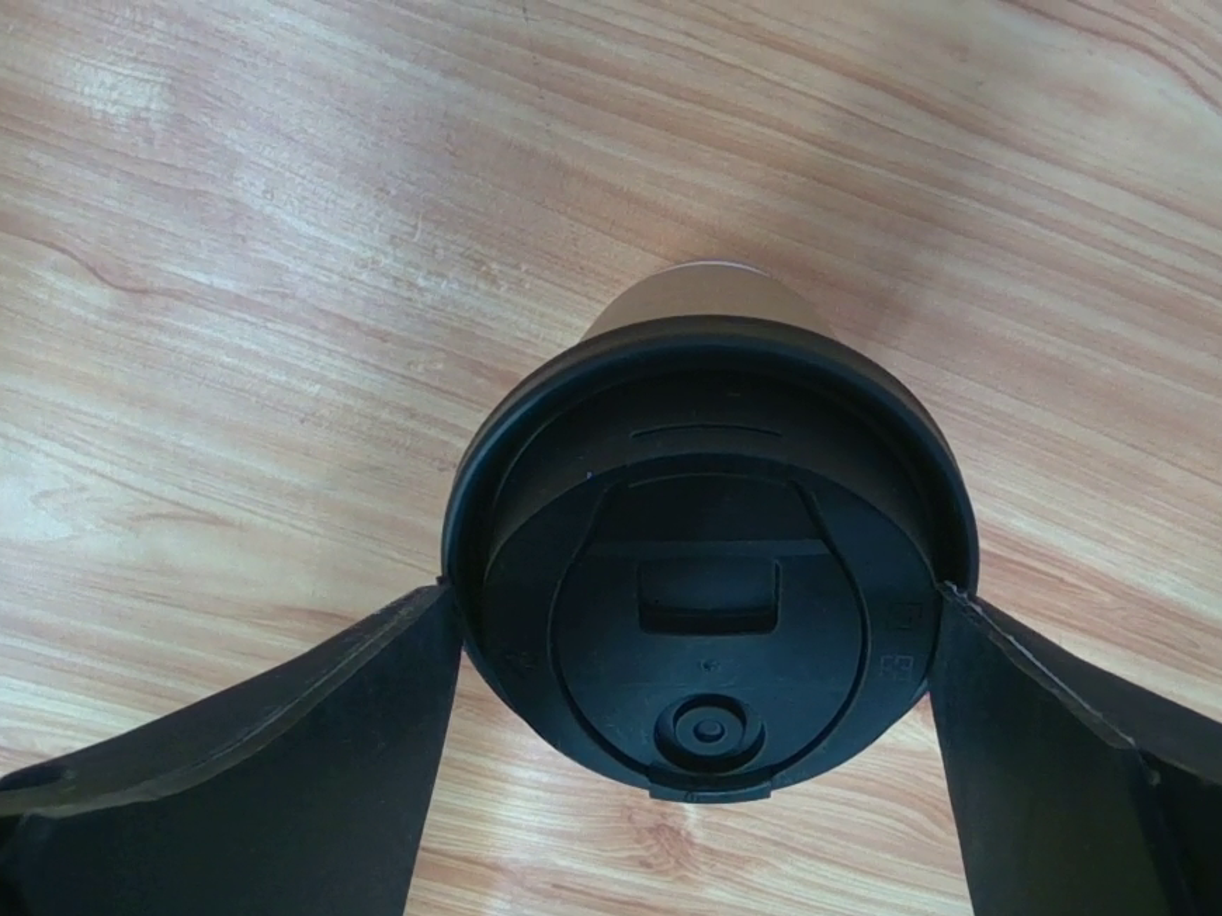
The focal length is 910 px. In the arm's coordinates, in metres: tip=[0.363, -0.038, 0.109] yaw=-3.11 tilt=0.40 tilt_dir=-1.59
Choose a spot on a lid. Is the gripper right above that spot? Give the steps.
Lid: at (710, 558)
Going straight down, the gripper lands at: (684, 606)
Error right in the image ≈ 0.004 m
Error up in the image ≈ 0.016 m
Image right, in the arm's axes = (cos(yaw), sin(yaw)) = (cos(-3.11), sin(-3.11)) = (-1.000, -0.032)
Image up, in the arm's axes = (-sin(yaw), cos(yaw)) = (0.032, -1.000)
Move = error right × image right + error up × image up = 0.004 × (-1.000, -0.032) + 0.016 × (0.032, -1.000) = (-0.003, -0.016) m
New position = tip + move = (0.363, -0.038) + (-0.003, -0.016) = (0.360, -0.054) m
Length of the move = √((-0.003)² + (-0.016)²) = 0.016 m
Lined up (within 0.02 m)? 0.016 < 0.02, so yes
